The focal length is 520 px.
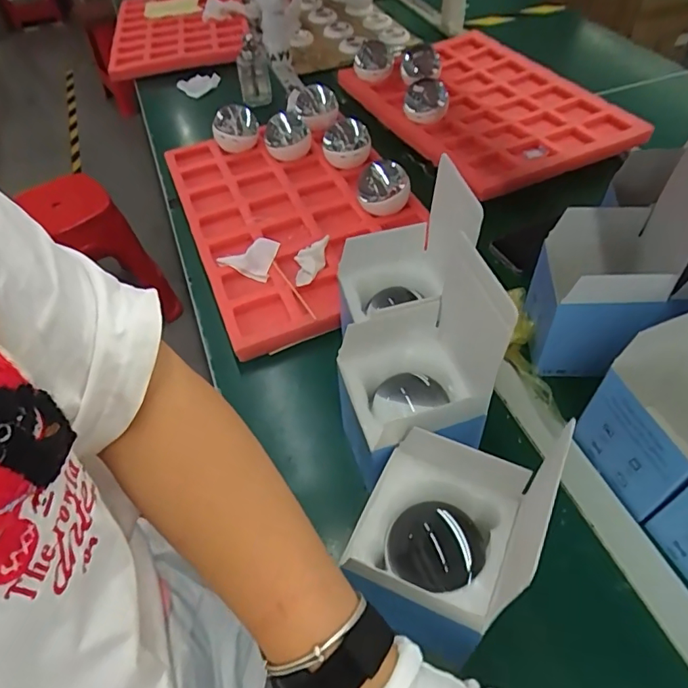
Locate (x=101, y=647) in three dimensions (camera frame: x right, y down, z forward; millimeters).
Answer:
(-103, 129, 219)

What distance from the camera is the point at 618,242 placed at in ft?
1.962

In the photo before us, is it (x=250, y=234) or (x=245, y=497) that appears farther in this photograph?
(x=250, y=234)

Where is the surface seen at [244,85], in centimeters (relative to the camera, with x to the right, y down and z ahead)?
(-20.3, -52.8, 105.7)

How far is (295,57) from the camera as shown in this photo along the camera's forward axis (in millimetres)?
1289

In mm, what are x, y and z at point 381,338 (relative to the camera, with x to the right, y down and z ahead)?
(34, -5, 472)

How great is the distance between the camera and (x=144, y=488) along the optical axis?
28.2 cm

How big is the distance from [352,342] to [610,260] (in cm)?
36.0

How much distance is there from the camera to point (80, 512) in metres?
0.208

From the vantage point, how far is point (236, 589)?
0.903 ft

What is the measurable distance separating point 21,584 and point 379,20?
1.434m

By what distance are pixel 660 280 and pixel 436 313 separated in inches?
8.61

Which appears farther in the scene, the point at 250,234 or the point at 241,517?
the point at 250,234

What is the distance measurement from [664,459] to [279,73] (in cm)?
110.4

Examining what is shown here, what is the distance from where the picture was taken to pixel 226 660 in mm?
388

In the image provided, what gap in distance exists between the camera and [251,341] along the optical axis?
63.1cm

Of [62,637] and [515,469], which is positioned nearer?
[62,637]

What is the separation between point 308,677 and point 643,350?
38.7cm

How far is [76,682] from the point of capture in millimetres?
210

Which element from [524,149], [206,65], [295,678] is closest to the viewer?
[295,678]

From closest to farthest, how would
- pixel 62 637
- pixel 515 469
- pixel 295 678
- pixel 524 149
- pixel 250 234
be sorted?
pixel 62 637 < pixel 295 678 < pixel 515 469 < pixel 250 234 < pixel 524 149

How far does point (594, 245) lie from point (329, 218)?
1.250 ft

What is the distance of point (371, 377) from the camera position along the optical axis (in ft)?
1.604
